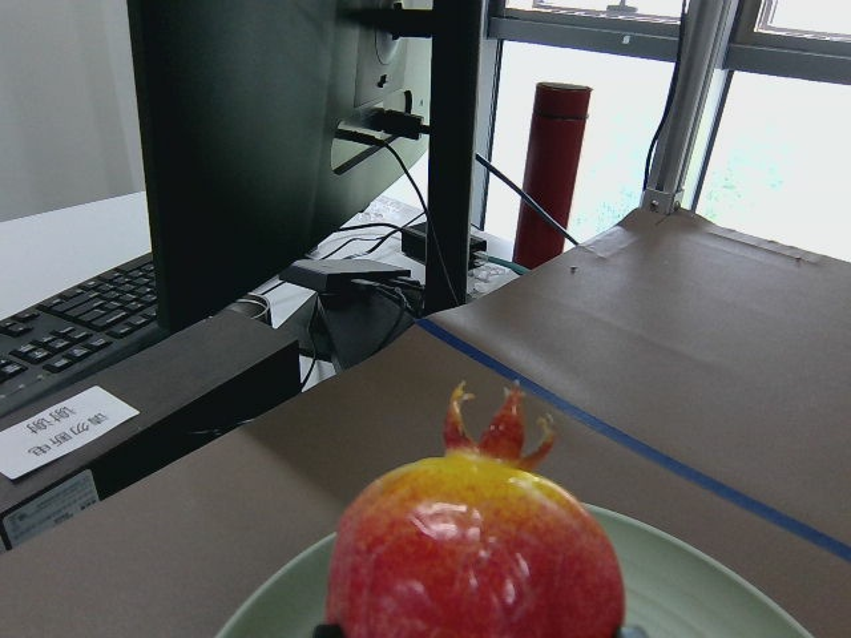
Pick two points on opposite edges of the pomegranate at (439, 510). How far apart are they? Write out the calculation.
Actual size ≈ 6.0 cm
Opposite edges: (346, 510), (585, 510)
Apparent size = 585 - 346 = 239 px
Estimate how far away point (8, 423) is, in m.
0.383
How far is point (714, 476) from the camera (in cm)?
33.1
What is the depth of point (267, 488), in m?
0.305
